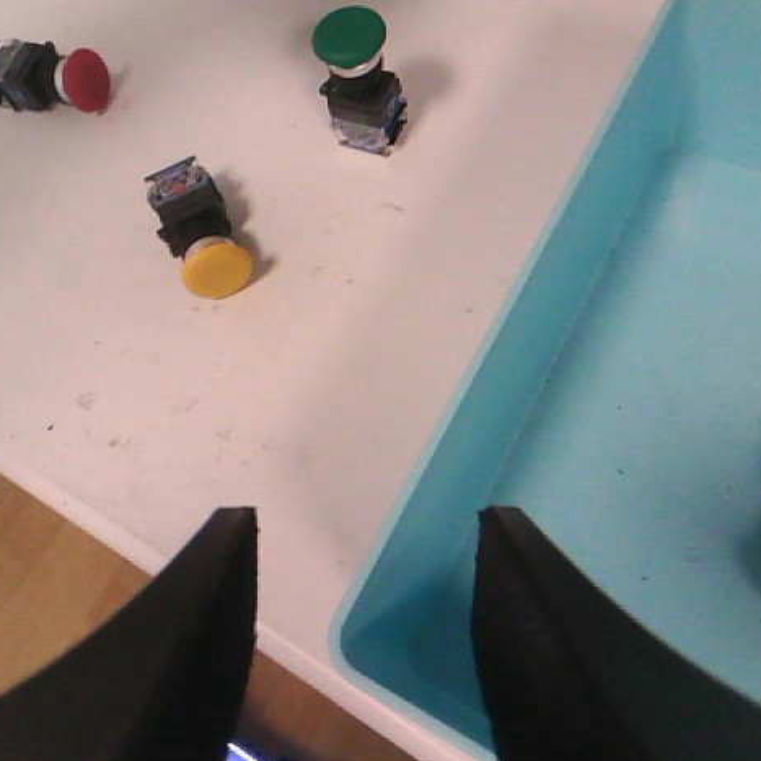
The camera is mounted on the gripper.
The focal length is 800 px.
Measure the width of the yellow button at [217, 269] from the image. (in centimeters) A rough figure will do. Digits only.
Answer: 4
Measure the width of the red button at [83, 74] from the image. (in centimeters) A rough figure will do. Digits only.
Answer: 3
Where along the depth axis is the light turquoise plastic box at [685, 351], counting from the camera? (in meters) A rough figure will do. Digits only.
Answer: 0.38
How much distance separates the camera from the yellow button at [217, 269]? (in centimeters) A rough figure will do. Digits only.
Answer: 42
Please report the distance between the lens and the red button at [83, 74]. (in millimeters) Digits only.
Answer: 502
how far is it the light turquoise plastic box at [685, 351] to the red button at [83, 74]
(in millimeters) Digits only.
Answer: 389
